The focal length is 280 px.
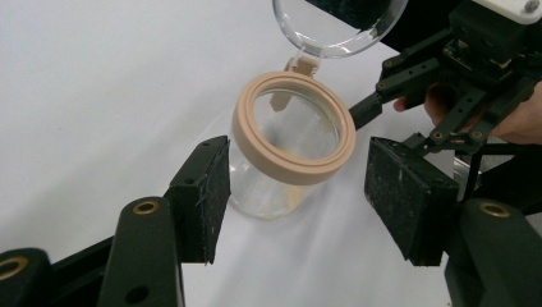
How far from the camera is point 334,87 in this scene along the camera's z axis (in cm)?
34.1

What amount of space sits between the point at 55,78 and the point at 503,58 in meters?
0.345

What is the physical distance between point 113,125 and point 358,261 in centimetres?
24.0

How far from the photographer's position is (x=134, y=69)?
27.0 centimetres

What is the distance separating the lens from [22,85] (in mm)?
230

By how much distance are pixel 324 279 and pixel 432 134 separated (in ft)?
0.449

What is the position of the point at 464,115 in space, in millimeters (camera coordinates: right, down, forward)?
(129, -25, 184)

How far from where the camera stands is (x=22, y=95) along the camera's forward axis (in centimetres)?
22.6

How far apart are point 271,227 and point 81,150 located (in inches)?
6.46

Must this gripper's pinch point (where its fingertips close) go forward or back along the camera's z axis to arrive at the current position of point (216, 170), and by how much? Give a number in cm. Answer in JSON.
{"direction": "back", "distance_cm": 2.4}

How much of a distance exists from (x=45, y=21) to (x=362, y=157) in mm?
347

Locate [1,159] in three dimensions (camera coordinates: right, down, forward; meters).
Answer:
(-0.194, 0.004, 0.198)

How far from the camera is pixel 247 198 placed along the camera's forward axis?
235 millimetres

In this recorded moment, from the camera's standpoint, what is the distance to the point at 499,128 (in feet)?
0.702

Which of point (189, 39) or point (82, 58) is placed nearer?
point (82, 58)

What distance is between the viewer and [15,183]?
0.634ft

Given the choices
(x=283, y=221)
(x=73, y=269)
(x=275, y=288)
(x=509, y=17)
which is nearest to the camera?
(x=73, y=269)

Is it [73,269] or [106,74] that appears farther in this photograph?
[106,74]

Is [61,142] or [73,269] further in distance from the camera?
[61,142]

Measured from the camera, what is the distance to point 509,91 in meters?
0.181

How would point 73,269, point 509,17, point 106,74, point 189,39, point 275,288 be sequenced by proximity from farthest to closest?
point 189,39, point 106,74, point 275,288, point 509,17, point 73,269

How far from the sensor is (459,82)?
20.6 centimetres

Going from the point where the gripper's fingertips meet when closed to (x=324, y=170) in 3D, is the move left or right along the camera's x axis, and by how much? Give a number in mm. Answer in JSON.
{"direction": "right", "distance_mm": 21}

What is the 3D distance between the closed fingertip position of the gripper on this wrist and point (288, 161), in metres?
0.045

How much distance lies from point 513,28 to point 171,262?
21.9 cm

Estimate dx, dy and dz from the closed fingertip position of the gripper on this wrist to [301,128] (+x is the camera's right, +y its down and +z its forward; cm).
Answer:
(1.2, -2.0, 8.9)

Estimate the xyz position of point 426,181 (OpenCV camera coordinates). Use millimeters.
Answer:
(40, 7, 71)
